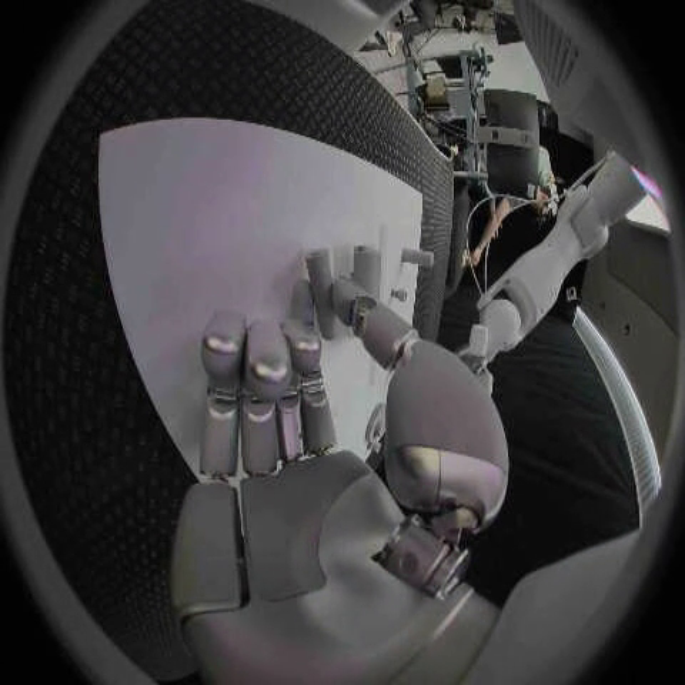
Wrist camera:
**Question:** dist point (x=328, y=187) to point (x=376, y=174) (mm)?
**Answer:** 79mm

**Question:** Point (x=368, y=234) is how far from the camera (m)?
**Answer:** 0.188m

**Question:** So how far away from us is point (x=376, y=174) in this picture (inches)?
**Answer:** 7.0in

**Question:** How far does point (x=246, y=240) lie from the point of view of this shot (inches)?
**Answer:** 3.9in

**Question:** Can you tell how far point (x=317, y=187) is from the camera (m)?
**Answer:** 0.127m

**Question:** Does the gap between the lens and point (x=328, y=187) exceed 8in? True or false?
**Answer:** false

